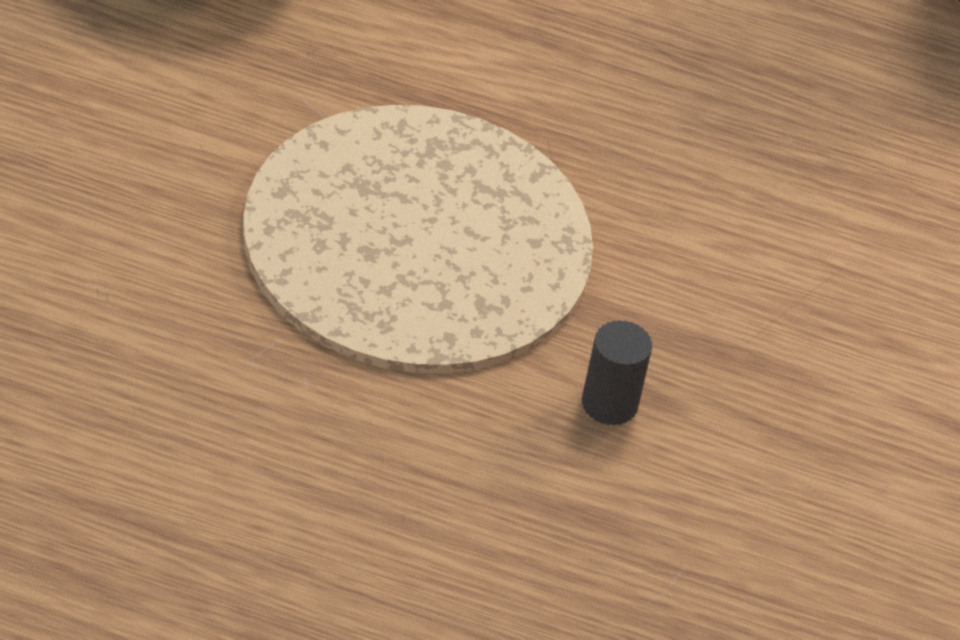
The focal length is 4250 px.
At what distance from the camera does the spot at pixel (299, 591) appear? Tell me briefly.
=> Roughly 118cm from the viewpoint.
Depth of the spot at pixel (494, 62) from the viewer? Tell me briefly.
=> Around 132cm.
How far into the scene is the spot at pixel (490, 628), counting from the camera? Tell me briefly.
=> Maybe 118cm.
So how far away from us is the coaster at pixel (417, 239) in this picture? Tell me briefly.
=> The coaster at pixel (417, 239) sits about 126cm away.
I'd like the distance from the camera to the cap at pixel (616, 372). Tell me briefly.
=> Roughly 121cm.
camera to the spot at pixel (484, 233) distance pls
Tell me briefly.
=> Its depth is about 127cm.
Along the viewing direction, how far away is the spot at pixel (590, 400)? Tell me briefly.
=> It's roughly 123cm from the lens.
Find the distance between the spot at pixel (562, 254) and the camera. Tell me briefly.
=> About 127cm.
